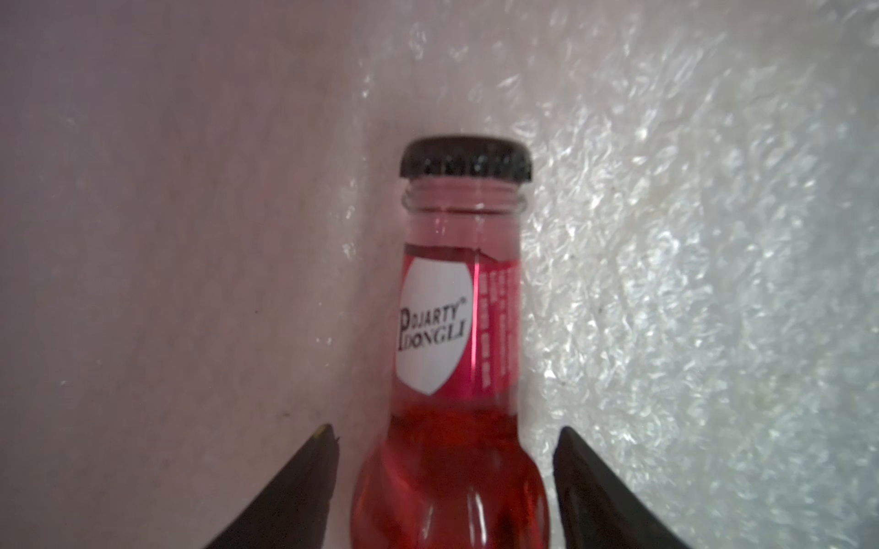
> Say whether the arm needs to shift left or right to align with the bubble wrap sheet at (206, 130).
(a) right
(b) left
b
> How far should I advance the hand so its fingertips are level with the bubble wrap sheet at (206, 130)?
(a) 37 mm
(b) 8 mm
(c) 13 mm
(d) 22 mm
a
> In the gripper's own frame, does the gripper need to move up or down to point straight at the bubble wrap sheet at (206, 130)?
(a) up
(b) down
a
